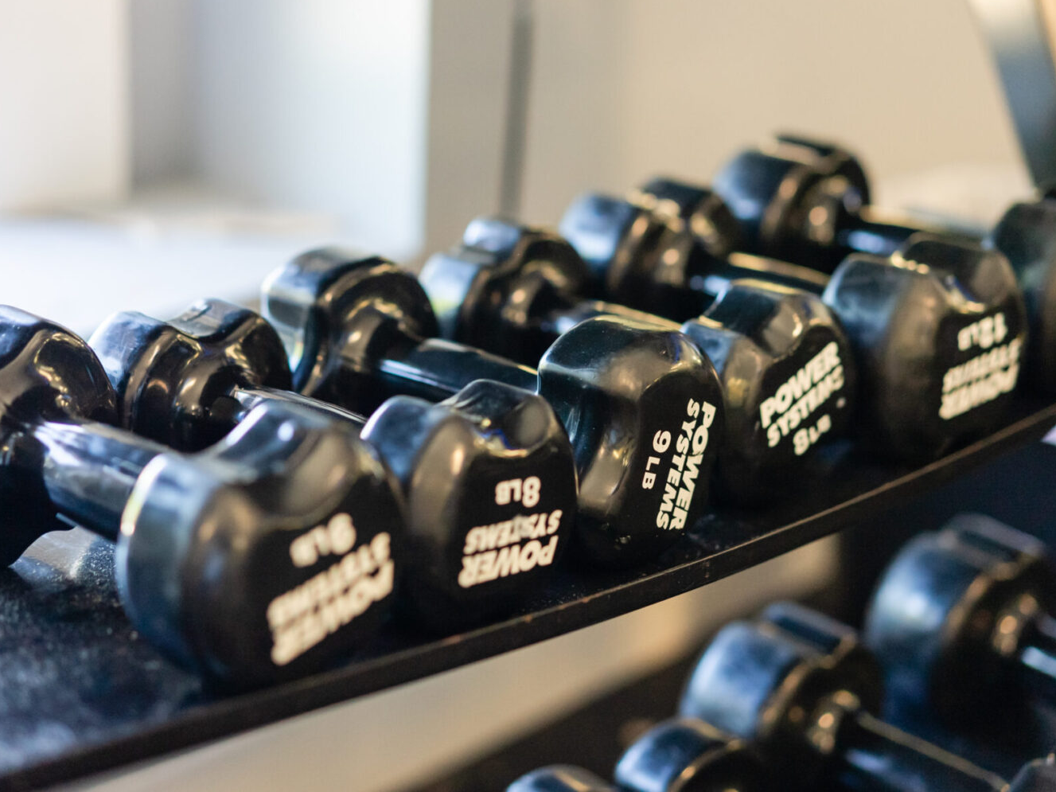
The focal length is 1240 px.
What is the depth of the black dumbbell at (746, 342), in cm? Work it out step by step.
Edges: (474, 222), (837, 429)
True span ~ 23.3 cm
Span in pixels = sqrt((837 - 474)**2 + (429 - 222)**2) = 418 px
Depth = focal length * true span / span in pixels = 1240 * 23.3 / 418 = 69.1 cm
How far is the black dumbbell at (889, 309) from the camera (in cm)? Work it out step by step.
Edges: (561, 233), (1025, 324)
True span ~ 27.3 cm
Span in pixels = sqrt((1025 - 561)**2 + (324 - 233)**2) = 473 px
Depth = focal length * true span / span in pixels = 1240 * 27.3 / 473 = 71.6 cm
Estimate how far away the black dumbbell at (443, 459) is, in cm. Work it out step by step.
Edges: (113, 315), (526, 593)
True span ~ 21.0 cm
Span in pixels = sqrt((526 - 113)**2 + (593 - 315)**2) = 498 px
Depth = focal length * true span / span in pixels = 1240 * 21.0 / 498 = 52.3 cm
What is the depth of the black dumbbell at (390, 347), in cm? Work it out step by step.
Edges: (262, 309), (721, 413)
True span ~ 22.4 cm
Span in pixels = sqrt((721 - 262)**2 + (413 - 309)**2) = 471 px
Depth = focal length * true span / span in pixels = 1240 * 22.4 / 471 = 59.0 cm
